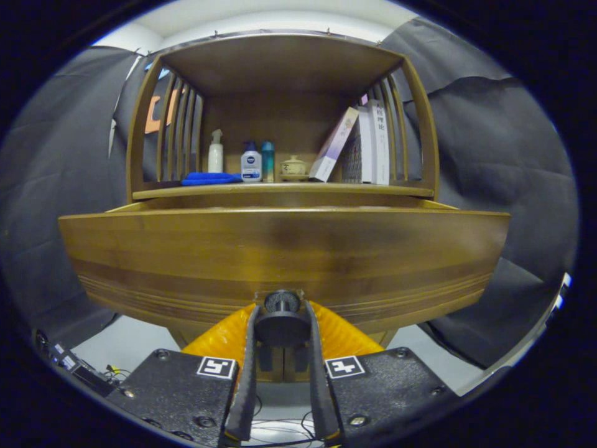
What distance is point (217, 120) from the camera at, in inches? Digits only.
21.6
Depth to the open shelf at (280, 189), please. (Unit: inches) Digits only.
11.3
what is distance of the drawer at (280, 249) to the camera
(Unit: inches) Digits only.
5.3
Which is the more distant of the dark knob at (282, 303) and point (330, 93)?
point (330, 93)
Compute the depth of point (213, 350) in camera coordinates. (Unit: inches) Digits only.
2.9
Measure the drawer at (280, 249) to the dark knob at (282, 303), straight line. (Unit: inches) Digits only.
1.6
